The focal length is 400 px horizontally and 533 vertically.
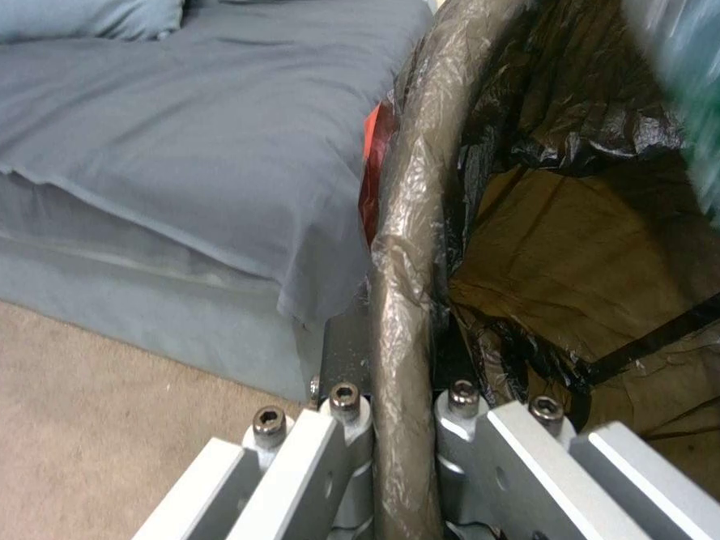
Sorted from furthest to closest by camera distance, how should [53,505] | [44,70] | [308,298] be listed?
[44,70]
[53,505]
[308,298]

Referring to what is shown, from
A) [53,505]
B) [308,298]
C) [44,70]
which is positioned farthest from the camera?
[44,70]

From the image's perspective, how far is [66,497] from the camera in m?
0.524

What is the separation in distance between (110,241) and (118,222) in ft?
0.124

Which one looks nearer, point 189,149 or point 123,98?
point 189,149

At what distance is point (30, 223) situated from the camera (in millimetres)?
537

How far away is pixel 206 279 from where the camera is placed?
468mm

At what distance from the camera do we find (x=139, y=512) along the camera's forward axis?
504mm

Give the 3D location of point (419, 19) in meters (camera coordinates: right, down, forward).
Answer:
(0.122, -0.386, 0.816)

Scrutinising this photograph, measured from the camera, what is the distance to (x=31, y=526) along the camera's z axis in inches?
19.79

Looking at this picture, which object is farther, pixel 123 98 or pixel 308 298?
pixel 123 98

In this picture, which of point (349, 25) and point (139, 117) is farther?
point (349, 25)

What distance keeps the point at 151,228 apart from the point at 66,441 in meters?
0.332

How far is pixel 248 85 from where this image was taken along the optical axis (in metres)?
0.593

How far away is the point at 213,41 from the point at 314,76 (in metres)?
0.312

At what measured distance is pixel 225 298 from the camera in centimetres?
51.2

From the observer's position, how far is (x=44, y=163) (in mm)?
478

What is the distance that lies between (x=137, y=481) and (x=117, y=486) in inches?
1.03

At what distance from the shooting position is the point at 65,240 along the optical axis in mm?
529

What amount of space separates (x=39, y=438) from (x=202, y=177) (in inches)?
17.48

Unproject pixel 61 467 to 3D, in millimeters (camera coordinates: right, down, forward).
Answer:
(-427, 212, 552)

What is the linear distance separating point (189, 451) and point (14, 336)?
0.457 meters

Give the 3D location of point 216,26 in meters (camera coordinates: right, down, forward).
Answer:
(-0.308, -0.392, 0.843)
